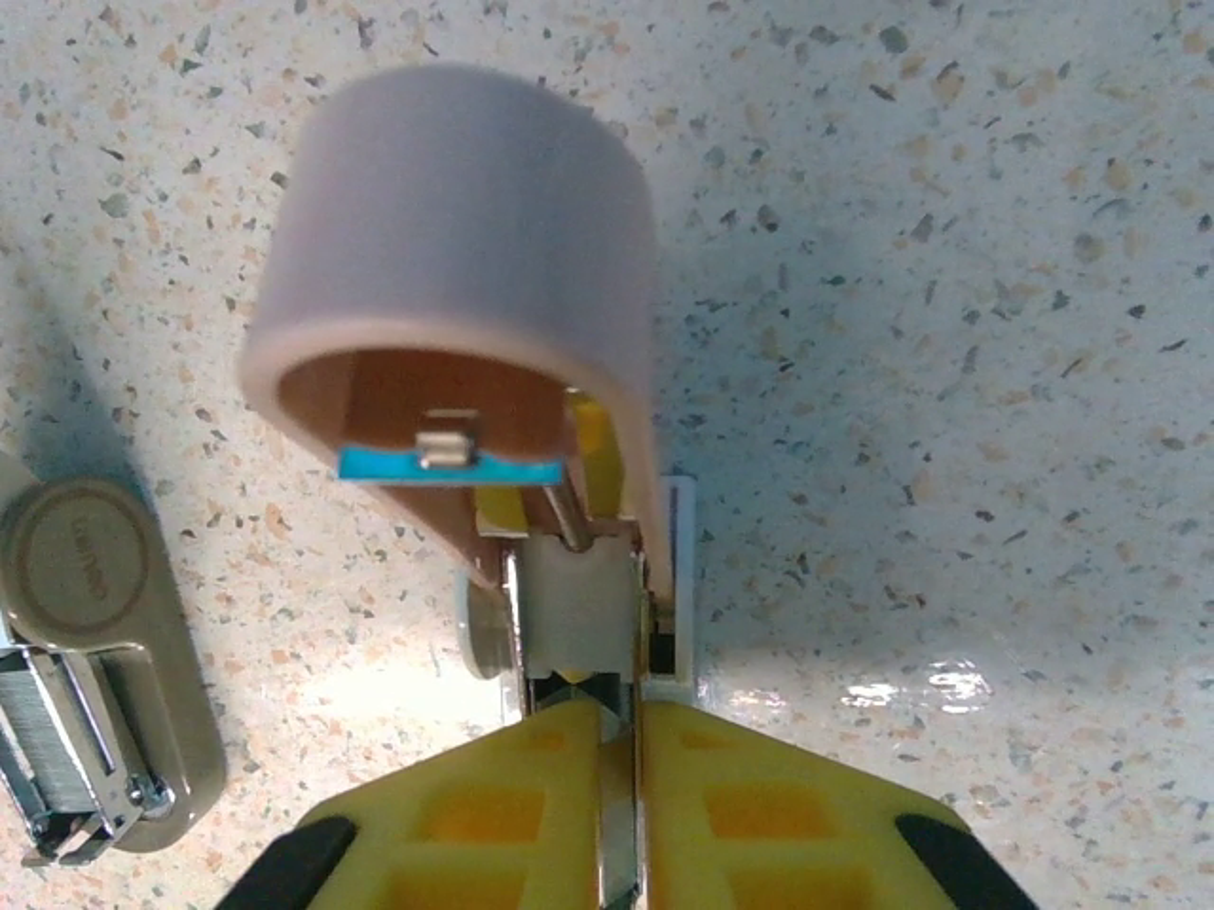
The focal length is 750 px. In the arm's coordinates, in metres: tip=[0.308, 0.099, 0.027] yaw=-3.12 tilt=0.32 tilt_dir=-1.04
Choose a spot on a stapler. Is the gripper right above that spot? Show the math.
Stapler: pixel (448, 342)
Spot straight below the gripper: (632, 699)
Gap right in the picture: about -0.003 m
Gap up in the picture: about 0.050 m
Picture right, in the arm's axes = (cos(yaw), sin(yaw)) = (cos(-3.12), sin(-3.12)) = (-1.000, -0.022)
Picture up, in the arm's axes = (-sin(yaw), cos(yaw)) = (0.022, -1.000)
Move = gap right * picture right + gap up * picture up = -0.003 * (-1.000, -0.022) + 0.050 * (0.022, -1.000) = (0.004, -0.050) m
Target = tip + move = (0.308, 0.099) + (0.004, -0.050) = (0.312, 0.049) m
Distance to move = sqrt(0.004^2 + (-0.050)^2) = 0.050 m
Lined up (within 0.02 m)? 0.050 >= 0.02, so no
